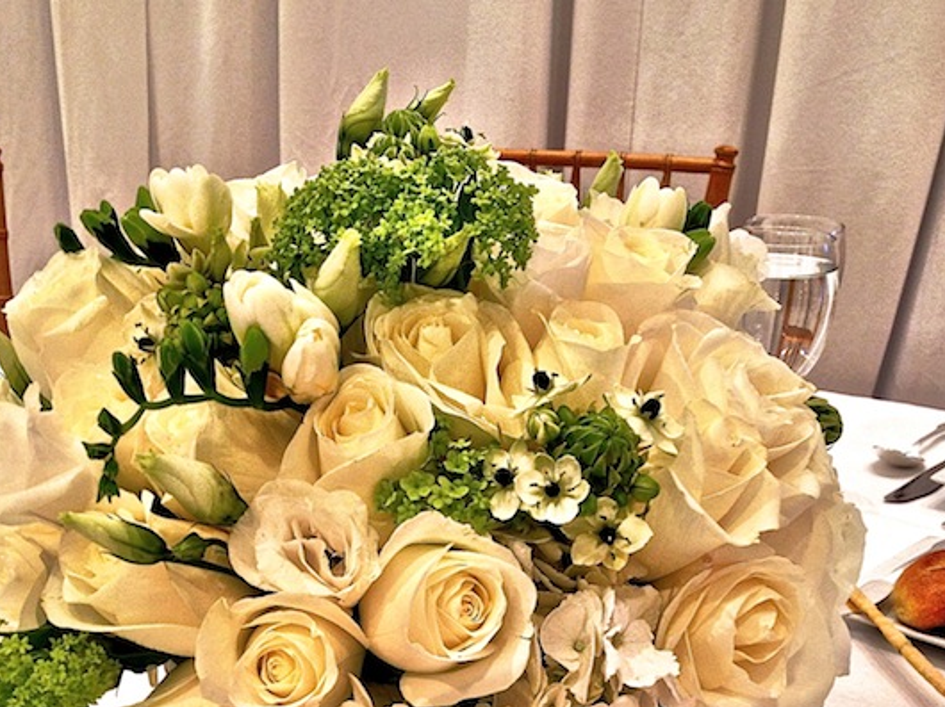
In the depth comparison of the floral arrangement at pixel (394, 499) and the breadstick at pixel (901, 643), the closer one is the floral arrangement.
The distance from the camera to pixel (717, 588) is 78 centimetres.
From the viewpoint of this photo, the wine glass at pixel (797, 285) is 122 centimetres away.
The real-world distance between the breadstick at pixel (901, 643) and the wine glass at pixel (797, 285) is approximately 27 centimetres.
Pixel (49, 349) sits 81 centimetres from the camera.
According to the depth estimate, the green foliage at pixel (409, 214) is 75 centimetres from the camera.
